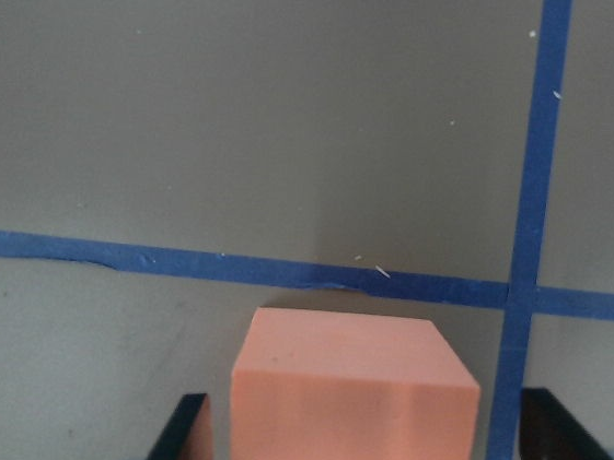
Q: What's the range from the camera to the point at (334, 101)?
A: Approximately 17.5 cm.
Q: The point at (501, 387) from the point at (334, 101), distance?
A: Approximately 12.0 cm.
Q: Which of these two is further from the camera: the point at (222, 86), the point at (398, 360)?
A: The point at (222, 86).
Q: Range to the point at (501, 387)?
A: Approximately 18.4 cm.
